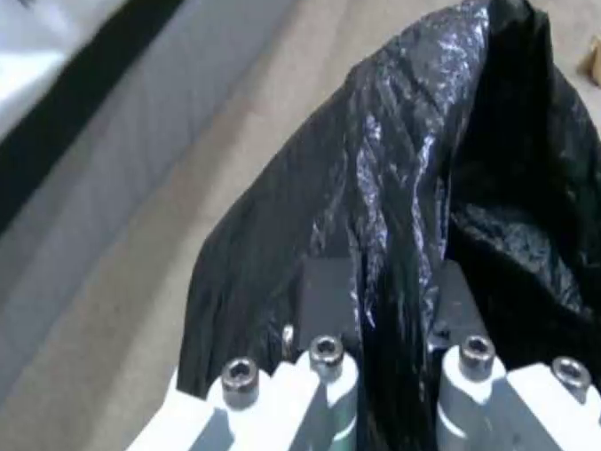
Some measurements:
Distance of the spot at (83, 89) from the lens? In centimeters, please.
48.0
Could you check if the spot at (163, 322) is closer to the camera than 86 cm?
Yes
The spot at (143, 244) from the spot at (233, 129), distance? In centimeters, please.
23.3
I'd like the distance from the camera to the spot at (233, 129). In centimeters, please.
79.3
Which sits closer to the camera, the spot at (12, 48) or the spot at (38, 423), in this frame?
spot at (12, 48)
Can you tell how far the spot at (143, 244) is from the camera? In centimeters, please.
65.4
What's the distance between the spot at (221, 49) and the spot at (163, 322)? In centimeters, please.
38.4
